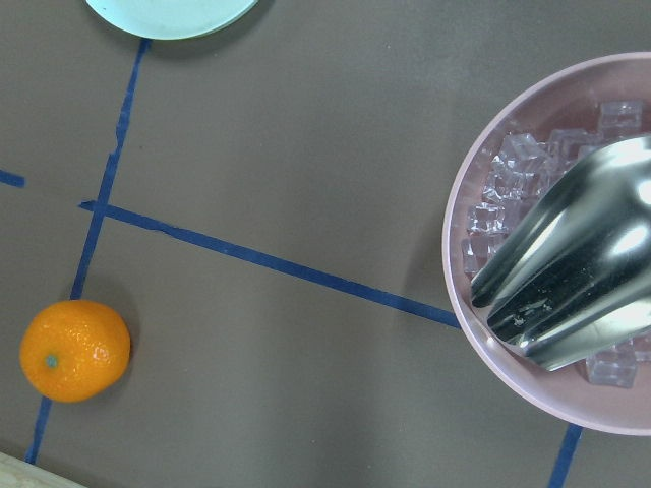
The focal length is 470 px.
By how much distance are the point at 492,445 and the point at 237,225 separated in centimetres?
25.7

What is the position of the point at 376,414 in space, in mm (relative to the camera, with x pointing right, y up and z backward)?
(39, -133, -363)

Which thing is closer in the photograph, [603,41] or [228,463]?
[603,41]

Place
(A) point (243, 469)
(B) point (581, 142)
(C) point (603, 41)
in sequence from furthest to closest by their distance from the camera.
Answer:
(A) point (243, 469), (C) point (603, 41), (B) point (581, 142)

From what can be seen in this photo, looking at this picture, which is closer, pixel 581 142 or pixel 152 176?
pixel 581 142

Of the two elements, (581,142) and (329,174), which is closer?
(581,142)

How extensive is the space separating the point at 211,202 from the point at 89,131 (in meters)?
0.121

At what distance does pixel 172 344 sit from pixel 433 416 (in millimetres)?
214

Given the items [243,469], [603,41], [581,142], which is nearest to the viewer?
[581,142]

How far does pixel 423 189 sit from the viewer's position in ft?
1.163

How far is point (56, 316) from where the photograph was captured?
13.79 inches

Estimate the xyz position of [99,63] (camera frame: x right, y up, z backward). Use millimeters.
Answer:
(-187, 148, -387)

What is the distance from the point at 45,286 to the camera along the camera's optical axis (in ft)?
1.305

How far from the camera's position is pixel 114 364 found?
36.0cm

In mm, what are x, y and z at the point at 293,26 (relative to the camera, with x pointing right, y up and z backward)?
(-26, 168, -365)

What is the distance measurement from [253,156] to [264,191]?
0.097 ft

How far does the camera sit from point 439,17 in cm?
35.1

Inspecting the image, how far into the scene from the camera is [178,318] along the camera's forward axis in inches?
15.05

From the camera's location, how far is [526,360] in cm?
29.4

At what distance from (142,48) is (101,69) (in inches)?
1.57

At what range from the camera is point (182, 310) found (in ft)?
1.253

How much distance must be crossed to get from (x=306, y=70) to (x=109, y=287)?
0.238 metres

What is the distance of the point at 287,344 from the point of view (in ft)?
1.217
